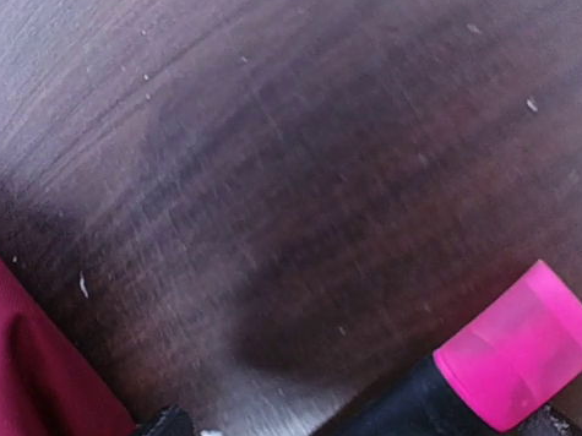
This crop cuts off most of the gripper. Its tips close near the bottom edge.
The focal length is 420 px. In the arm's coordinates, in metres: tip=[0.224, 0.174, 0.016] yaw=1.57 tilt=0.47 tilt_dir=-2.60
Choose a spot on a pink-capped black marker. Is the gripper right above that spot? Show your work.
Pink-capped black marker: pixel (440, 407)
Going straight down, the gripper lands at: (355, 429)
Offset right in the picture ≈ 0.020 m
Offset up in the picture ≈ 0.010 m
Picture right, in the arm's axes = (cos(yaw), sin(yaw)) = (cos(1.57), sin(1.57)) = (0.001, 1.000)
Picture up, in the arm's axes = (-sin(yaw), cos(yaw)) = (-1.000, 0.001)
Move = offset right × picture right + offset up × picture up = 0.020 × (0.001, 1.000) + 0.010 × (-1.000, 0.001) = (-0.010, 0.020) m
New position = tip + move = (0.224, 0.174) + (-0.010, 0.020) = (0.214, 0.194) m
Length of the move = √((-0.010)² + 0.020²) = 0.022 m
Lined up (within 0.02 m)? 0.022 ≥ 0.02, so no
